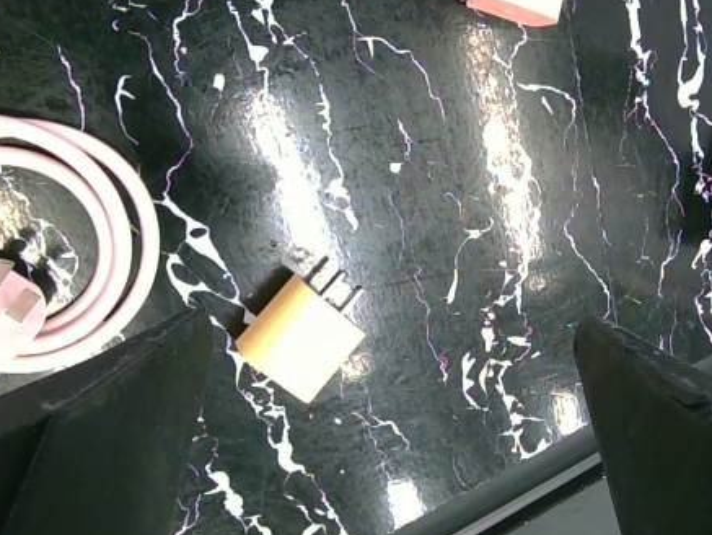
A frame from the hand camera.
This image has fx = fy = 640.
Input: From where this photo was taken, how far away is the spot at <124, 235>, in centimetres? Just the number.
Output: 26.6
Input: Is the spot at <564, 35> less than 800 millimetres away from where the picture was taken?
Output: Yes
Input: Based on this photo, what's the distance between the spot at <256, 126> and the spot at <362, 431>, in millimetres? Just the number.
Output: 166
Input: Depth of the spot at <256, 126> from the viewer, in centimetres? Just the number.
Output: 28.3
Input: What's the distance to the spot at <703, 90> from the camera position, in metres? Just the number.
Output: 0.357
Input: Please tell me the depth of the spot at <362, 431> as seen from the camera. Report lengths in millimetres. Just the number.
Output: 339
